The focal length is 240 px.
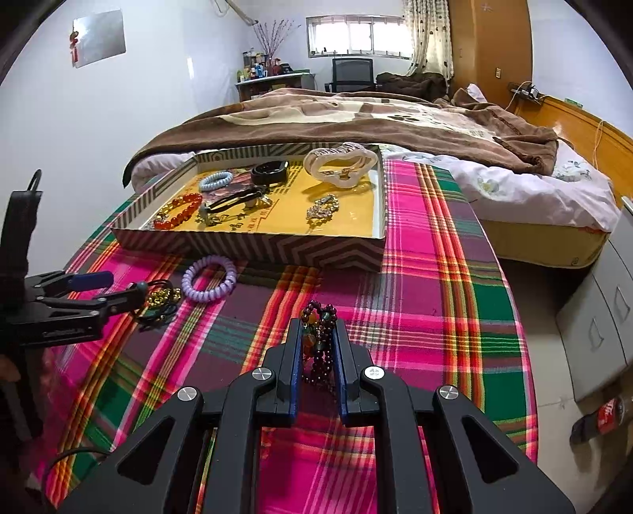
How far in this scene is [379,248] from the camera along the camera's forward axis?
0.570ft

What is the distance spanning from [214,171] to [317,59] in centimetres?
261.9

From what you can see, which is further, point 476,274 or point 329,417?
point 476,274

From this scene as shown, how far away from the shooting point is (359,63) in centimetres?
185.2

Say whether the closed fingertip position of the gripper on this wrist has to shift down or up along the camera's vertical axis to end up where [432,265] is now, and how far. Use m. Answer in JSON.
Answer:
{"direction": "up", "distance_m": 0.036}

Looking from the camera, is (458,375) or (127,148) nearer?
(458,375)

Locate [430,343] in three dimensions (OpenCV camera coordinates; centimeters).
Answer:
(7.7, 5.2, 14.4)

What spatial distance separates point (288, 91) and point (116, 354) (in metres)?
1.96

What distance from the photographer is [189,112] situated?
58.72 inches

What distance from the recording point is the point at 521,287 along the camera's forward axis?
581 millimetres

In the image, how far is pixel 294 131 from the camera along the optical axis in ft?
2.21

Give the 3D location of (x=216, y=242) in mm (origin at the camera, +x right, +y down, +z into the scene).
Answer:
(-86, -20, 201)

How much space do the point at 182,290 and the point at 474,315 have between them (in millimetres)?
243

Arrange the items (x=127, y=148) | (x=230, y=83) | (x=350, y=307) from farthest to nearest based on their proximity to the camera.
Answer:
1. (x=230, y=83)
2. (x=127, y=148)
3. (x=350, y=307)

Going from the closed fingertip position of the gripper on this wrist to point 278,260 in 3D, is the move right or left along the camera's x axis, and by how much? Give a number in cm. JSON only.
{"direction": "left", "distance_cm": 3.2}

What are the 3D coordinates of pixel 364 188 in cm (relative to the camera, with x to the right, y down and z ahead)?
(6.3, -9.6, 29.0)

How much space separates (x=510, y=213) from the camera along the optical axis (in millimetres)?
466

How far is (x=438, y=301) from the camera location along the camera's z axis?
16.7 centimetres

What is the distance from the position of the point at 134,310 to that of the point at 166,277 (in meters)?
0.05

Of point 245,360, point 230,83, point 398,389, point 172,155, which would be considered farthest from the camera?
point 230,83

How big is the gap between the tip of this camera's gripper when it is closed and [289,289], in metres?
0.06

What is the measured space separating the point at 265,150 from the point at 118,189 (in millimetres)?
1356

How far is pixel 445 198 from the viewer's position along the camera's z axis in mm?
273

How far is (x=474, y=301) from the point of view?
0.531ft

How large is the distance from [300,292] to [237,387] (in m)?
0.12

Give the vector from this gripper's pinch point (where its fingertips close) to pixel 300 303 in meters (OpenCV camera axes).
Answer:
(-0.011, -0.009, 0.048)

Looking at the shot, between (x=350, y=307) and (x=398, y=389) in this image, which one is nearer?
(x=398, y=389)
